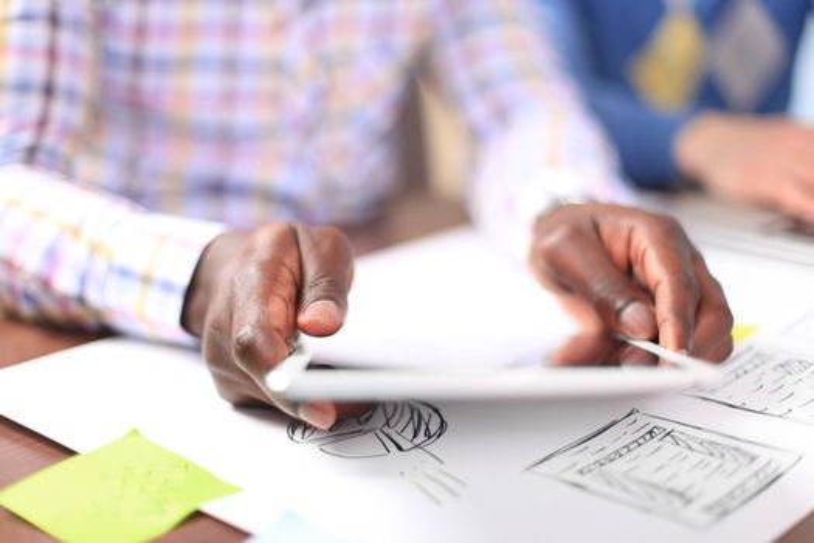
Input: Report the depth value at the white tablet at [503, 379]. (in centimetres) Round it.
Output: Depth: 79 centimetres.
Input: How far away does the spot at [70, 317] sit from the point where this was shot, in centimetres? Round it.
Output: Its depth is about 115 centimetres.
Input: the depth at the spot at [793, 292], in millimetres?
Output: Approximately 1164 millimetres.
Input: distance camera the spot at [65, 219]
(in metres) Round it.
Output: That's 1.15 metres.
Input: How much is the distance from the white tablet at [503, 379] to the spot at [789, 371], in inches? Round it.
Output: Looks like 12 inches.
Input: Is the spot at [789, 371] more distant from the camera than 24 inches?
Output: Yes
